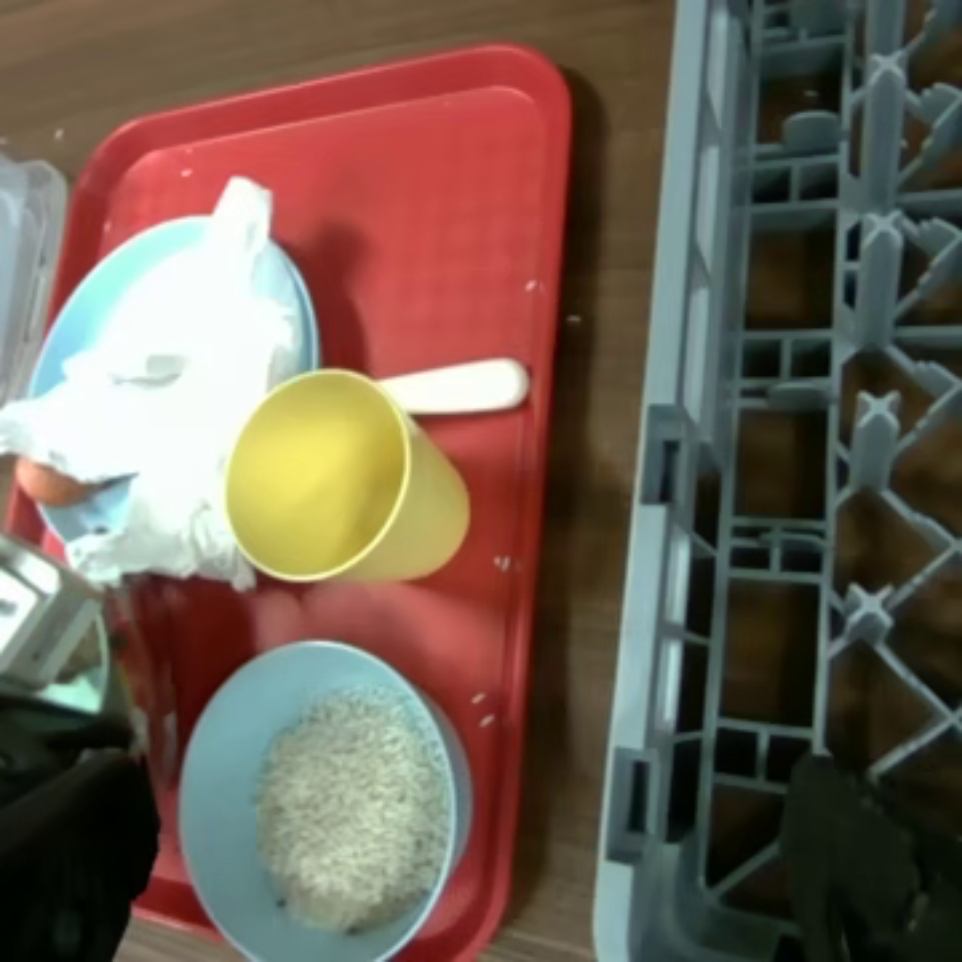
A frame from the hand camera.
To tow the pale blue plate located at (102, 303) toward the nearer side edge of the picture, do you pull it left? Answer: yes
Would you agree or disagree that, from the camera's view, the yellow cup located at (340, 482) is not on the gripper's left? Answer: disagree
